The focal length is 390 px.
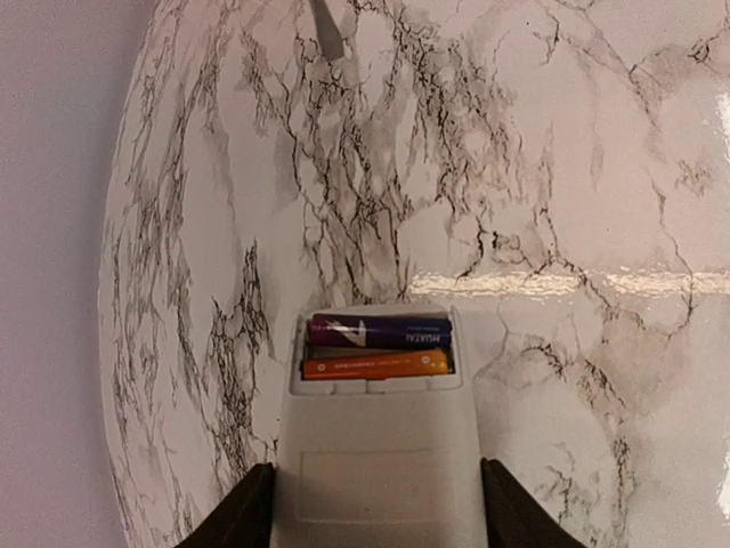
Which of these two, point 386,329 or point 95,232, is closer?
point 386,329

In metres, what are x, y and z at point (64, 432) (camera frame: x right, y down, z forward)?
(-0.403, 0.196, 0.368)

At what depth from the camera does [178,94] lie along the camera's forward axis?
1.053 ft

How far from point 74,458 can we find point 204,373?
0.342 meters

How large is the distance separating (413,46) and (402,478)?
0.656 ft

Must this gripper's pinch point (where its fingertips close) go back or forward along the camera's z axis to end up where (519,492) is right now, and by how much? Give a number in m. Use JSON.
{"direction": "back", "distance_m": 0.020}

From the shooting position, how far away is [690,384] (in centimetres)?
10.9

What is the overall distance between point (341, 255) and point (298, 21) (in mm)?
183

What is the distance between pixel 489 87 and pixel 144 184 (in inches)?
13.51

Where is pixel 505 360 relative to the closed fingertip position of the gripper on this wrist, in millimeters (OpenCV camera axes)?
(54, -21, 58)

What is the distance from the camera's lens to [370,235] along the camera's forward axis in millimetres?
190

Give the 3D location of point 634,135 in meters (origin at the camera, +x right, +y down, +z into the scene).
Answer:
(0.106, -0.060, 0.124)

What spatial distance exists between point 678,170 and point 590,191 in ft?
0.129

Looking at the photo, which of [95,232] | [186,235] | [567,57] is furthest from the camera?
[95,232]

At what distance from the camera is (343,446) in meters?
0.092

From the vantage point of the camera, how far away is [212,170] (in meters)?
0.270

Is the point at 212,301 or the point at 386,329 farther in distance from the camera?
the point at 212,301

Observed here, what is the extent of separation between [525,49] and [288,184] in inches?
5.96

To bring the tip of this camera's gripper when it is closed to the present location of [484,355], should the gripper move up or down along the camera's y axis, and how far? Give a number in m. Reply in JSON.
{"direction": "up", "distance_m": 0.022}

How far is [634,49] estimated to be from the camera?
12.1 centimetres

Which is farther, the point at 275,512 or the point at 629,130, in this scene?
the point at 629,130

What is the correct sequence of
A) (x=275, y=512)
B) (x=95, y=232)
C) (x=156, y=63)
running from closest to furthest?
1. (x=275, y=512)
2. (x=156, y=63)
3. (x=95, y=232)

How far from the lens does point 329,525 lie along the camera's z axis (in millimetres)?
78

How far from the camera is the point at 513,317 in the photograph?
150mm

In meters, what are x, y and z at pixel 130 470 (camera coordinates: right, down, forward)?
(-0.280, 0.219, 0.351)

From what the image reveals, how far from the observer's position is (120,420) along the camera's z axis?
1.189ft

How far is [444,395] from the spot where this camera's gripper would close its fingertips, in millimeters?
30
